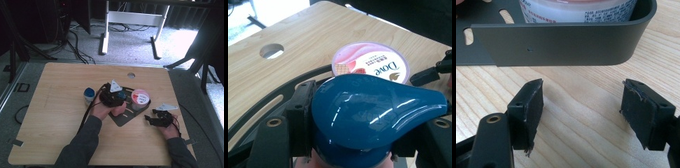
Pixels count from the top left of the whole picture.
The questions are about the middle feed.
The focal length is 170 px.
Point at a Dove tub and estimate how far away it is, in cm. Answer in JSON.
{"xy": [371, 66], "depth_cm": 21.1}
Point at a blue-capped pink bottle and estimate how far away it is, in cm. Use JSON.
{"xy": [369, 112], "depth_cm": 6.8}
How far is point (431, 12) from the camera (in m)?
1.014
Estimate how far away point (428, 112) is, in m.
0.071
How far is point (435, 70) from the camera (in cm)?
25.3
